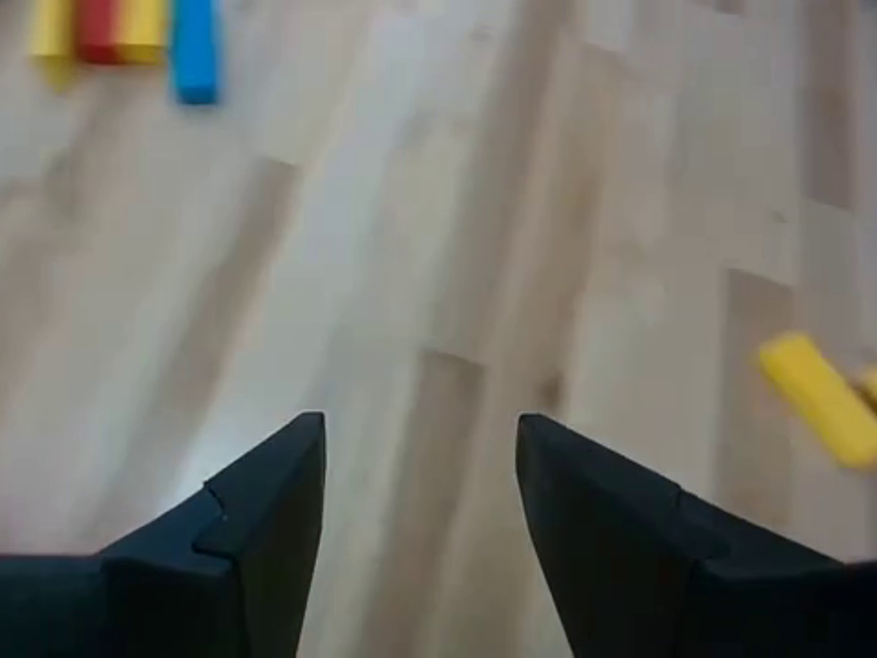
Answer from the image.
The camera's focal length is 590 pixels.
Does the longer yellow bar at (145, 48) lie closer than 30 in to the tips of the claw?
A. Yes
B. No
A
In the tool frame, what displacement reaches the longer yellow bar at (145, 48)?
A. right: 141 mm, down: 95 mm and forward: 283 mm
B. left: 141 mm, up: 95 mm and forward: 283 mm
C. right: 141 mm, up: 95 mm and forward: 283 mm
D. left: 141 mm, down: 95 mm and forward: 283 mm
B
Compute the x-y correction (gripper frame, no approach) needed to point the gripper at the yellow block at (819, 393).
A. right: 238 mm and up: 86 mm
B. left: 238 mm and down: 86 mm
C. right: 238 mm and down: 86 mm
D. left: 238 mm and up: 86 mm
C
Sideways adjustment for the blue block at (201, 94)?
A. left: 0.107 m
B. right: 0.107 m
A
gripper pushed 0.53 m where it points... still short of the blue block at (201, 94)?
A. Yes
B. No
B
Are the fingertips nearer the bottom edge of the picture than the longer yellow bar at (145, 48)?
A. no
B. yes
B
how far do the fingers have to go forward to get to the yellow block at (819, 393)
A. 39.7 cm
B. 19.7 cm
B
